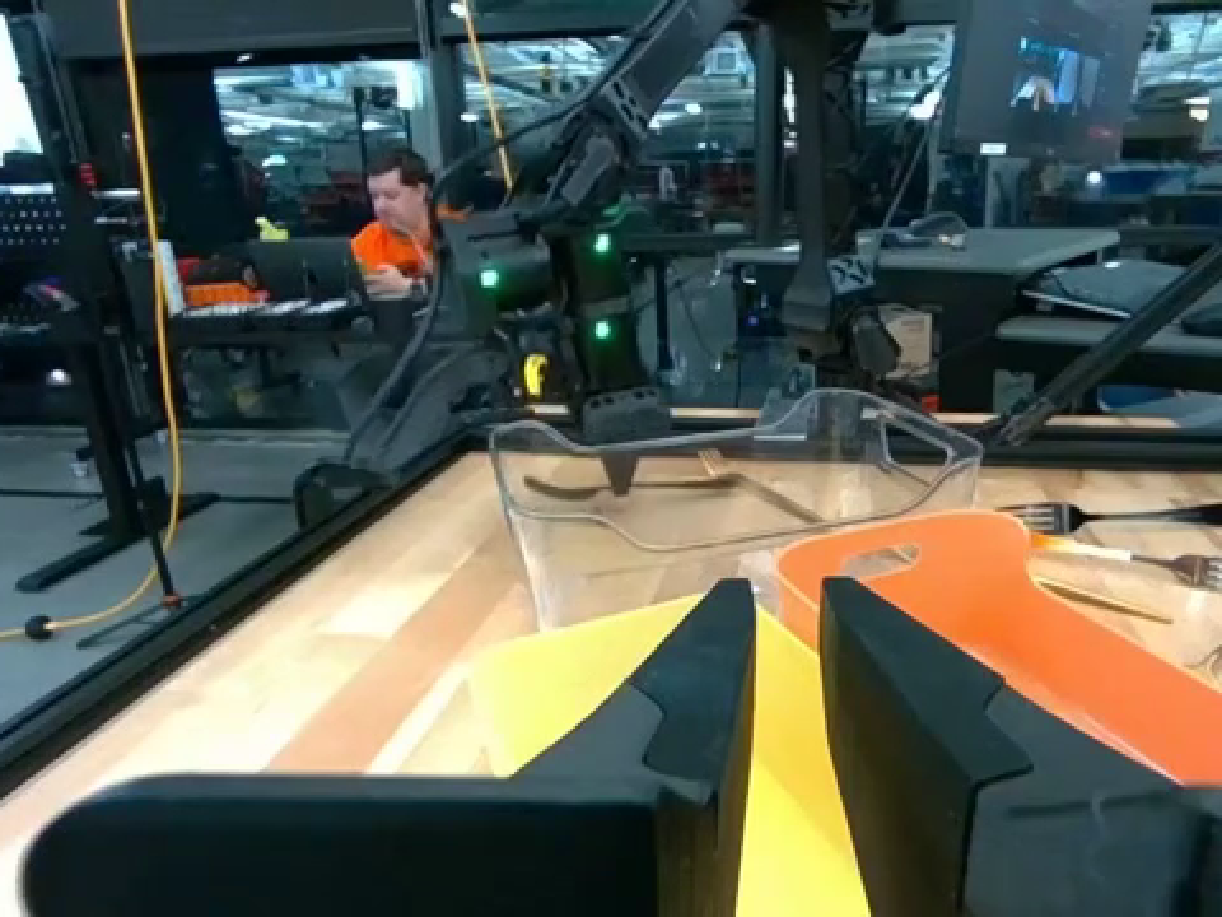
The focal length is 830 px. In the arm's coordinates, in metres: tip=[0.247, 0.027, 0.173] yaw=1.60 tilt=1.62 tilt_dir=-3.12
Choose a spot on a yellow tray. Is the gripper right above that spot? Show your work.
Yellow tray: at (548, 676)
Going straight down, the gripper lands: below the picture
Error right in the picture ≈ -0.079 m
Error up in the picture ≈ 0.216 m
Picture right, in the arm's axes = (cos(yaw), sin(yaw)) = (cos(1.60), sin(1.60)) = (-0.029, 1.000)
Picture up, in the arm's axes = (-sin(yaw), cos(yaw)) = (-1.000, -0.029)
Move = error right * picture right + error up * picture up = -0.079 * (-0.029, 1.000) + 0.216 * (-1.000, -0.029) = (-0.214, -0.085) m
Goal = tip + move = (0.247, 0.027) + (-0.214, -0.085) = (0.033, -0.058) m
Length of the move = sqrt((-0.214)^2 + (-0.085)^2) = 0.230 m
Lined up (within 0.02 m)? 0.230 >= 0.02, so no
